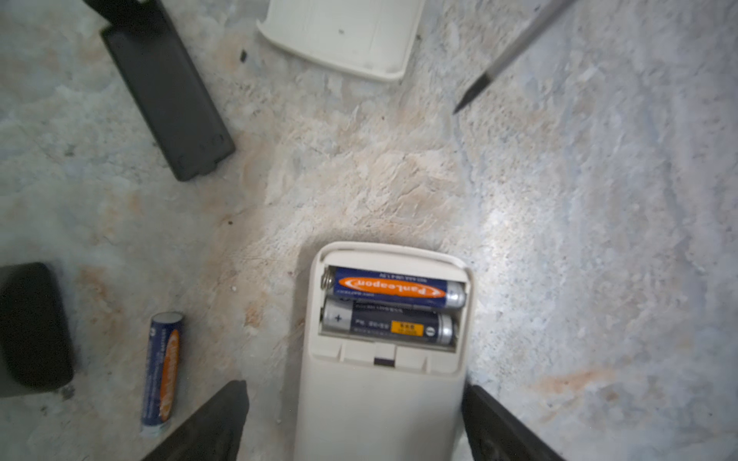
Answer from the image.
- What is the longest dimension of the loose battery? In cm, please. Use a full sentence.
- The real-world length of the loose battery comes to approximately 4.1 centimetres.
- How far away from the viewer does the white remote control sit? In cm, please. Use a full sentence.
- Judging by eye, the white remote control is 8.5 centimetres from the camera.
